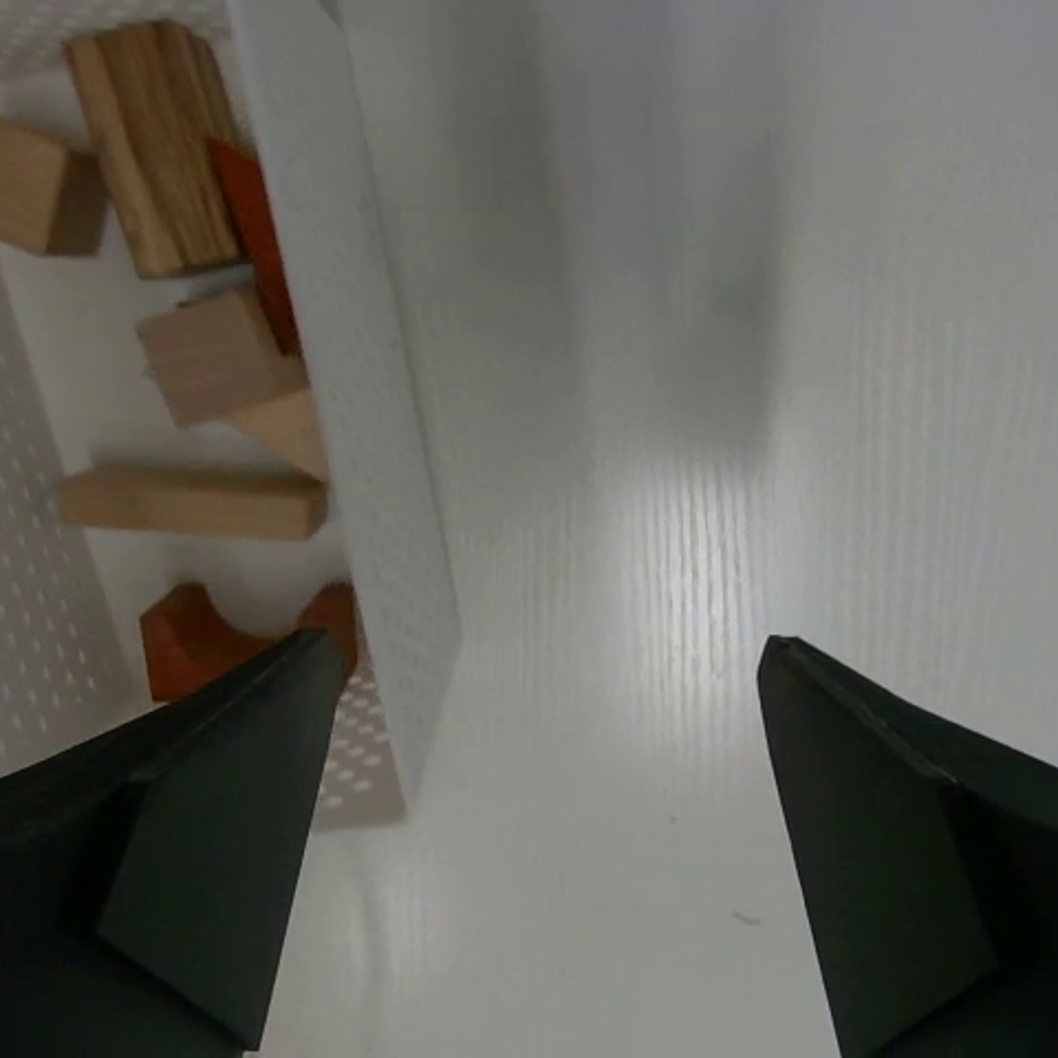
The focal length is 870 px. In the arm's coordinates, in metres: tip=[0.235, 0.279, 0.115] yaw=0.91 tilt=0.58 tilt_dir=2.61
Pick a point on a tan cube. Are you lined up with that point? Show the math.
Tan cube: at (18, 186)
Spot straight below the gripper: (578, 488)
Gap right in the picture ≈ -0.147 m
Gap up in the picture ≈ 0.090 m
Picture right, in the arm's axes = (cos(yaw), sin(yaw)) = (cos(0.91), sin(0.91)) = (0.614, 0.790)
Picture up, in the arm's axes = (-sin(yaw), cos(yaw)) = (-0.790, 0.614)
Move = gap right * picture right + gap up * picture up = -0.147 * (0.614, 0.790) + 0.090 * (-0.790, 0.614) = (-0.161, -0.061) m
Target = tip + move = (0.235, 0.279) + (-0.161, -0.061) = (0.074, 0.218) m
Distance to move = sqrt((-0.161)^2 + (-0.061)^2) = 0.172 m
Lined up (within 0.02 m)? 0.172 >= 0.02, so no
